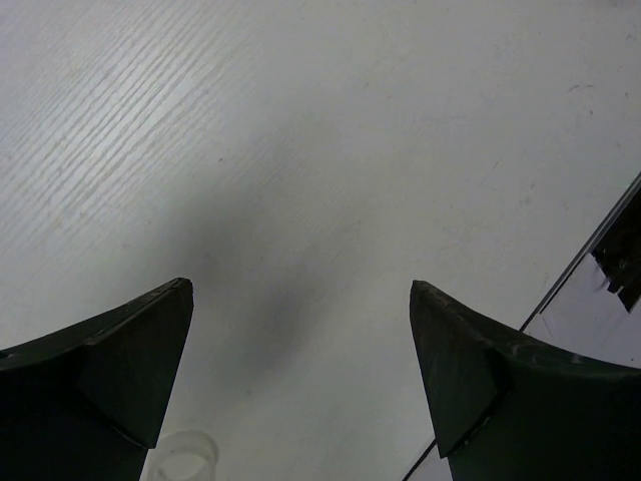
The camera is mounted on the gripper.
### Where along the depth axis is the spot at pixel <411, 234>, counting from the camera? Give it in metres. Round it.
It's 0.35 metres away.

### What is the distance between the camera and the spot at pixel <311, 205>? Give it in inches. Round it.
Maybe 12 inches.

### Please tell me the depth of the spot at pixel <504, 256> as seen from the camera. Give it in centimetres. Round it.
Looks like 39 centimetres.

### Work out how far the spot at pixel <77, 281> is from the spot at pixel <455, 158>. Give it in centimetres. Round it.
They're about 32 centimetres apart.

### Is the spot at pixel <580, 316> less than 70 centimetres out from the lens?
Yes.

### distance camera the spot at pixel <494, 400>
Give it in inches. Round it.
Close to 3 inches.

